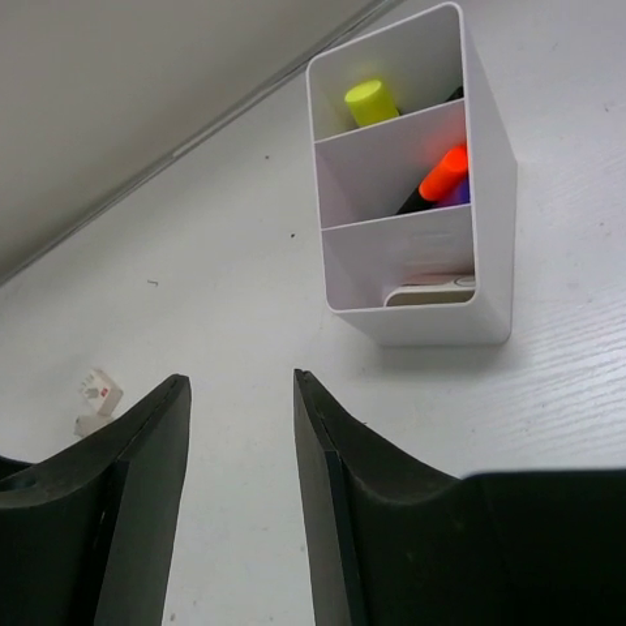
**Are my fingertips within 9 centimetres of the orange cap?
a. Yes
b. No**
b.

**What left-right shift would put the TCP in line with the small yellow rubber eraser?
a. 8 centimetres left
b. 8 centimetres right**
b.

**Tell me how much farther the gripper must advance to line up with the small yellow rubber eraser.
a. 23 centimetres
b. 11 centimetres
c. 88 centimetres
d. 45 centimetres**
a.

